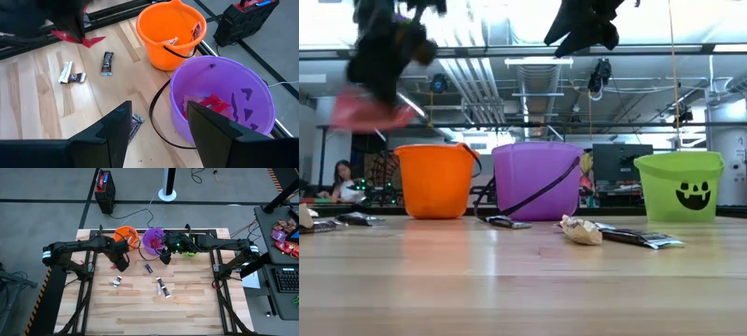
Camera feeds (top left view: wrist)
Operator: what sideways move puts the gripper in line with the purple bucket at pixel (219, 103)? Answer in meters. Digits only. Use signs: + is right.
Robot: +0.163
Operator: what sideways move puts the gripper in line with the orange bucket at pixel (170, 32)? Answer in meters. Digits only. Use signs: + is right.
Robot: +0.055
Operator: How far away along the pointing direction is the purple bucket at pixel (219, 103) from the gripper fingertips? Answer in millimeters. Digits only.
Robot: 236
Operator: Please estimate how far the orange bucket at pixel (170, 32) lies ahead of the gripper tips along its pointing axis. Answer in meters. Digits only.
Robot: 0.389
